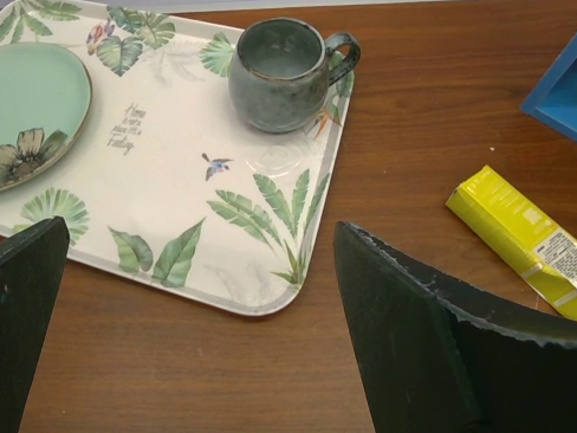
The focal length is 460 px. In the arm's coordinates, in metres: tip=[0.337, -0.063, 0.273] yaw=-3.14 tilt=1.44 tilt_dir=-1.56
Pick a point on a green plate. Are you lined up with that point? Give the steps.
Green plate: at (5, 114)
Spot straight below the gripper: (236, 370)
Offset right in the image ~ -0.244 m
Offset up in the image ~ 0.253 m
Image right, in the arm's axes = (cos(yaw), sin(yaw)) = (cos(-3.14), sin(-3.14)) = (-1.000, -0.002)
Image up, in the arm's axes = (-sin(yaw), cos(yaw)) = (0.002, -1.000)
Move = offset right * image right + offset up * image up = -0.244 * (-1.000, -0.002) + 0.253 * (0.002, -1.000) = (0.245, -0.253) m
Target = tip + move = (0.337, -0.063) + (0.245, -0.253) = (0.582, -0.316) m
Length of the move = sqrt(0.245**2 + (-0.253)**2) = 0.352 m
Lined up (within 0.02 m)? 0.352 >= 0.02, so no
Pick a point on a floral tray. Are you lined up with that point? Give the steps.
Floral tray: at (194, 205)
Spot straight below the gripper: (236, 370)
Offset right in the image ~ -0.036 m
Offset up in the image ~ 0.142 m
Image right, in the arm's axes = (cos(yaw), sin(yaw)) = (cos(-3.14), sin(-3.14)) = (-1.000, -0.002)
Image up, in the arm's axes = (-sin(yaw), cos(yaw)) = (0.002, -1.000)
Move = offset right * image right + offset up * image up = -0.036 * (-1.000, -0.002) + 0.142 * (0.002, -1.000) = (0.036, -0.142) m
Target = tip + move = (0.337, -0.063) + (0.036, -0.142) = (0.373, -0.205) m
Length of the move = sqrt(0.036**2 + (-0.142)**2) = 0.146 m
Lined up (within 0.02 m)? 0.146 >= 0.02, so no
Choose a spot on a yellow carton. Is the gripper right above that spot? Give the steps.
Yellow carton: at (556, 265)
Spot straight below the gripper: (236, 370)
Offset right in the image ~ 0.253 m
Offset up in the image ~ 0.066 m
Image right, in the arm's axes = (cos(yaw), sin(yaw)) = (cos(-3.14), sin(-3.14)) = (-1.000, -0.002)
Image up, in the arm's axes = (-sin(yaw), cos(yaw)) = (0.002, -1.000)
Move = offset right * image right + offset up * image up = 0.253 * (-1.000, -0.002) + 0.066 * (0.002, -1.000) = (-0.253, -0.067) m
Target = tip + move = (0.337, -0.063) + (-0.253, -0.067) = (0.084, -0.130) m
Length of the move = sqrt((-0.253)**2 + (-0.067)**2) = 0.262 m
Lined up (within 0.02 m)? 0.262 >= 0.02, so no
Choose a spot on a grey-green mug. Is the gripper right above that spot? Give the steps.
Grey-green mug: at (265, 81)
Spot straight below the gripper: (236, 370)
Offset right in the image ~ 0.033 m
Offset up in the image ~ 0.215 m
Image right, in the arm's axes = (cos(yaw), sin(yaw)) = (cos(-3.14), sin(-3.14)) = (-1.000, -0.002)
Image up, in the arm's axes = (-sin(yaw), cos(yaw)) = (0.002, -1.000)
Move = offset right * image right + offset up * image up = 0.033 * (-1.000, -0.002) + 0.215 * (0.002, -1.000) = (-0.033, -0.215) m
Target = tip + move = (0.337, -0.063) + (-0.033, -0.215) = (0.304, -0.278) m
Length of the move = sqrt((-0.033)**2 + (-0.215)**2) = 0.218 m
Lined up (within 0.02 m)? 0.218 >= 0.02, so no
